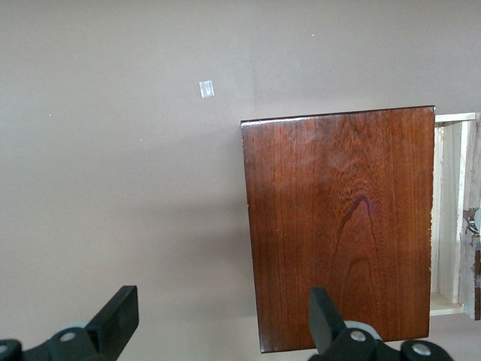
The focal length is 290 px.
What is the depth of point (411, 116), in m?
0.381
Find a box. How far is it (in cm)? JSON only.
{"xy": [342, 226], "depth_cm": 40.4}
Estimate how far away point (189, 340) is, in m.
0.658
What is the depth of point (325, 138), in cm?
38.3
